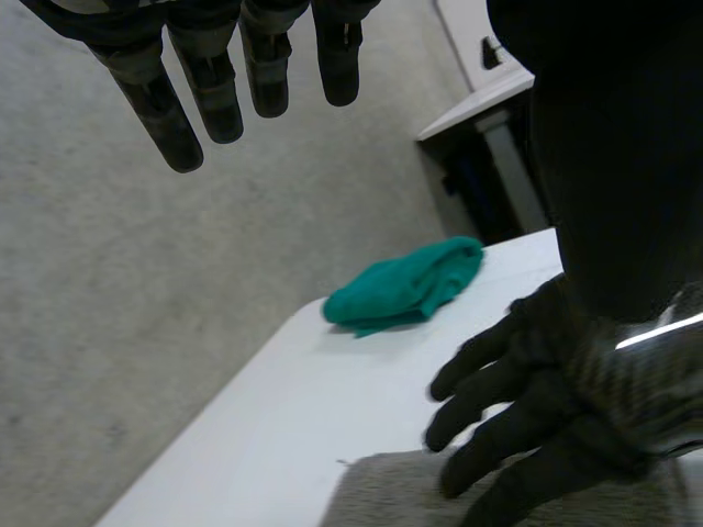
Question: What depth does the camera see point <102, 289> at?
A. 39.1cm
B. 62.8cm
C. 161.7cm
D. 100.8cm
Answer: B.

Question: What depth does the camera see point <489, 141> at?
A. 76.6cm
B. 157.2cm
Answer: B.

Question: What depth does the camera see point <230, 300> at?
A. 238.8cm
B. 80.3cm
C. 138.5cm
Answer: B.

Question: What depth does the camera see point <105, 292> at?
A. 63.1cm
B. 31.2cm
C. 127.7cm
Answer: A.

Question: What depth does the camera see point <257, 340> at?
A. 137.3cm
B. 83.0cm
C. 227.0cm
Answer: B.

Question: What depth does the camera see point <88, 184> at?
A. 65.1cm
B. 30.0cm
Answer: A.

